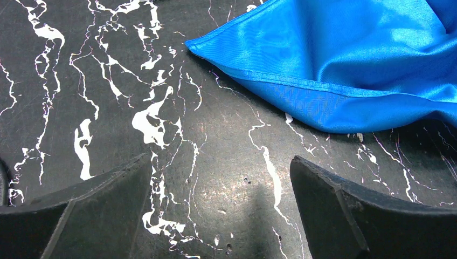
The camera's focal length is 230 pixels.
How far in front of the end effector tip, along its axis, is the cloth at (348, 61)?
roughly 0.093 meters
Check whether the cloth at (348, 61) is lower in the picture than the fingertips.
no
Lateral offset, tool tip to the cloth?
0.110 meters right
